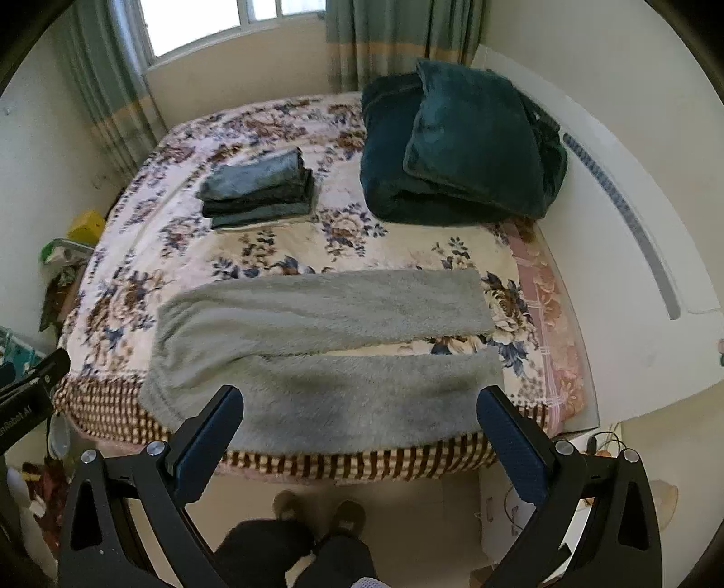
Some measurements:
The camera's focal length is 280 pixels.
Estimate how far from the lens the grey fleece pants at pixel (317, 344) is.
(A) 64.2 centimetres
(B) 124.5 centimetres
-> A
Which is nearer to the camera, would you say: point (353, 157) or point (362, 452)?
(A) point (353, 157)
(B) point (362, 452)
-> B
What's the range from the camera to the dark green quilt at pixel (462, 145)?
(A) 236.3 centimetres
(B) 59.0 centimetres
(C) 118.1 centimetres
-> B
